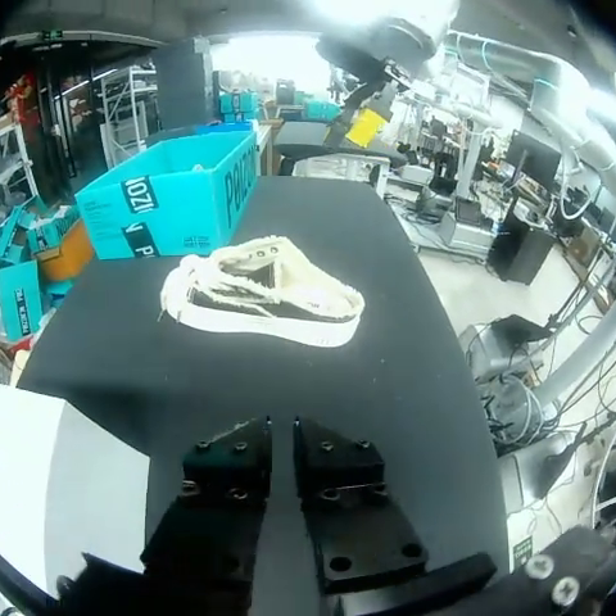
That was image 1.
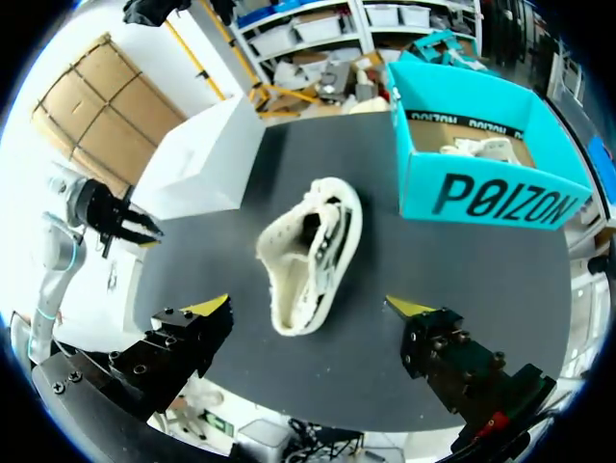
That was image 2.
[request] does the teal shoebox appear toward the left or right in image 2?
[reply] Right.
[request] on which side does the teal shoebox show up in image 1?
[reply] Left.
